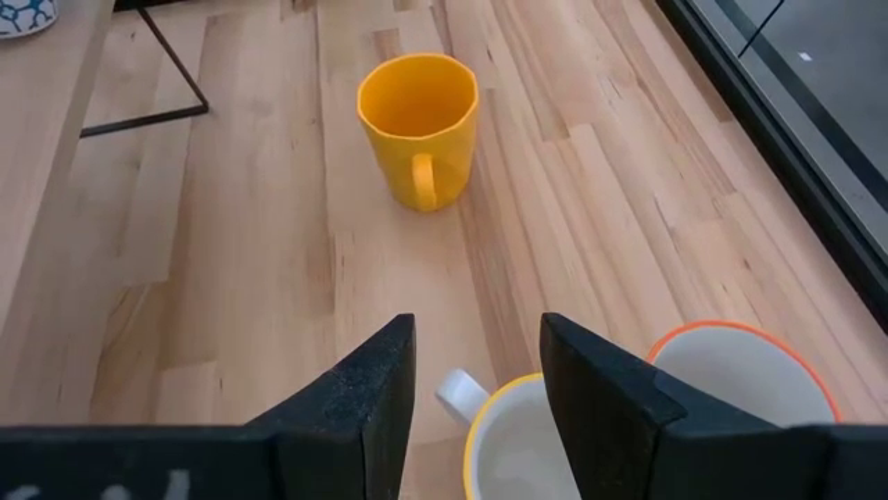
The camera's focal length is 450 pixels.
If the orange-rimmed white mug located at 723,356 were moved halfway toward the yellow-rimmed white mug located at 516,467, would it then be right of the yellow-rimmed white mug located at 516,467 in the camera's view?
Yes.
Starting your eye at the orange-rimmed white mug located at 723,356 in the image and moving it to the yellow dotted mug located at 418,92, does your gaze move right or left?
Left.
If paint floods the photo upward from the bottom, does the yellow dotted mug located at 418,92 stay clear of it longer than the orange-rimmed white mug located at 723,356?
Yes.
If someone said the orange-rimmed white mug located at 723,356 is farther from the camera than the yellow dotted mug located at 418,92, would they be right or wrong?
Wrong.
